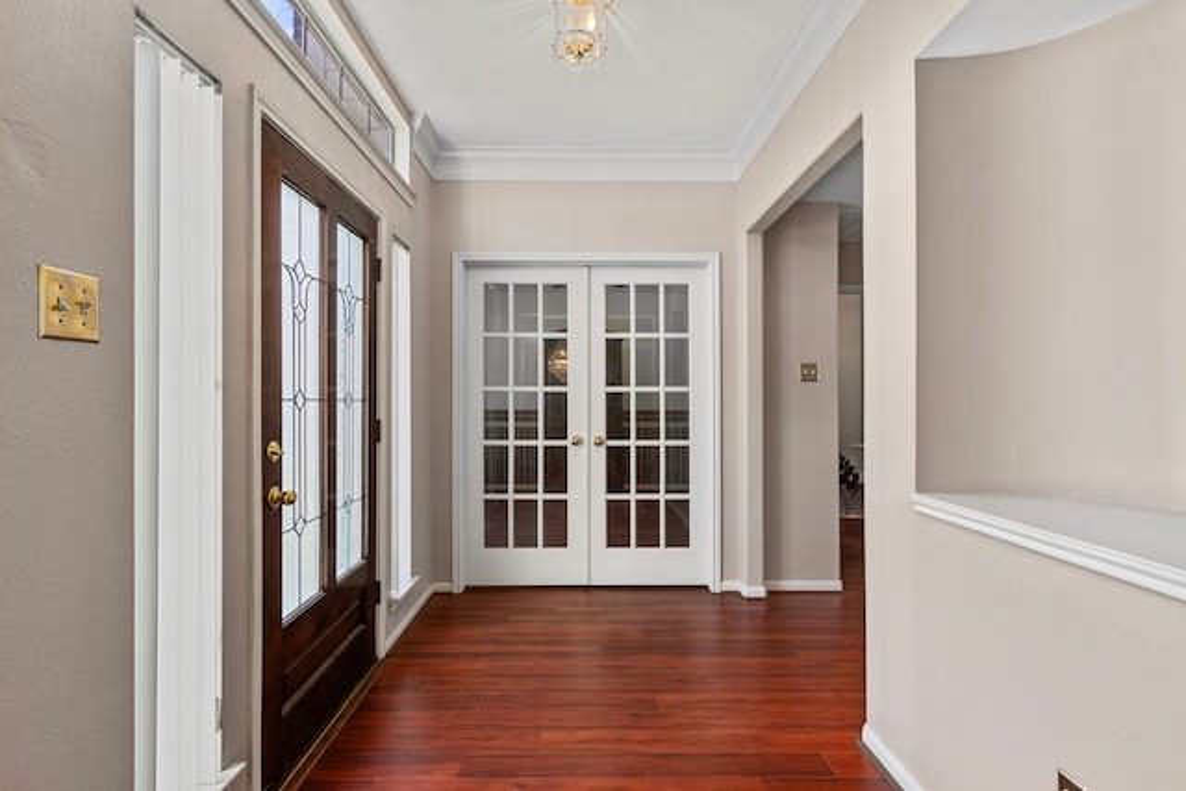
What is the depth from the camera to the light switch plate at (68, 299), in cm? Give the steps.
Opposite edges: (67, 270), (67, 340)
True size across the line of sight: about 12.0 cm
Apparent size = 340 - 270 = 70 px
Focal length: about 640 px
Depth = focal length * true size / apparent size = 640 * 12.0 / 70 = 109.7 cm
